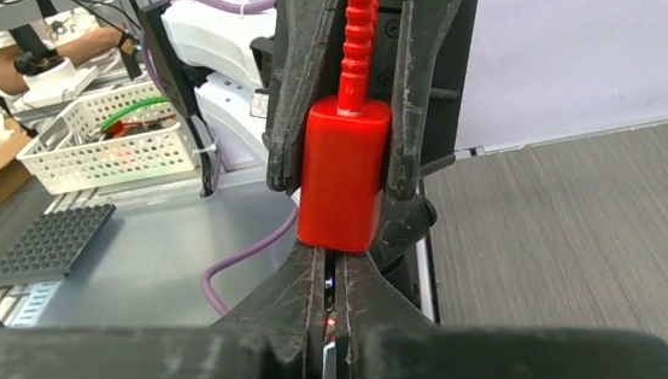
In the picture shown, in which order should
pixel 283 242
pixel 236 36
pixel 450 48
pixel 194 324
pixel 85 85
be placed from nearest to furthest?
pixel 450 48 < pixel 236 36 < pixel 194 324 < pixel 283 242 < pixel 85 85

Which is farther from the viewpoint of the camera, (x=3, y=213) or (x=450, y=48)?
(x=3, y=213)

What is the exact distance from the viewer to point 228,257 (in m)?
0.627

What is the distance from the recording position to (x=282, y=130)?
4.56 inches

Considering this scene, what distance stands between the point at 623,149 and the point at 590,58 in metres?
0.139

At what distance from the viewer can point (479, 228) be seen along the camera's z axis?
1.837ft

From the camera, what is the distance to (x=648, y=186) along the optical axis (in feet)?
1.780

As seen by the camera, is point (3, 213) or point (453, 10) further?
point (3, 213)

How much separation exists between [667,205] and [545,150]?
0.518 ft

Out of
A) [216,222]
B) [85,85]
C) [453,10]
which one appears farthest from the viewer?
[85,85]

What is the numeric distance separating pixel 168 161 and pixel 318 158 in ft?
2.472

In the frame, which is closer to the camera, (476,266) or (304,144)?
(304,144)

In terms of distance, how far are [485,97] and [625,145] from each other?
0.615 feet

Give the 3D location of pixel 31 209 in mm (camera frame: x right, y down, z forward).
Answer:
(-1499, 99, 2597)

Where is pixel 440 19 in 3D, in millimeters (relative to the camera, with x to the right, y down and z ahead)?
(29, -45, 139)

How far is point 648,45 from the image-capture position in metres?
0.651

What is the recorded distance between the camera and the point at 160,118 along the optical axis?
982 millimetres

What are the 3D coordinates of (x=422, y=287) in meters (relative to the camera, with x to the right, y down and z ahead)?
(0.087, 0.096, 0.510)

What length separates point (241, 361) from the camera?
3.5 cm

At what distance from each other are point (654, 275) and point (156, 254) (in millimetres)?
556

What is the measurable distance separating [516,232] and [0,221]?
2738 millimetres

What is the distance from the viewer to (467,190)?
0.617 meters

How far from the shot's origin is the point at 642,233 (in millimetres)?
495
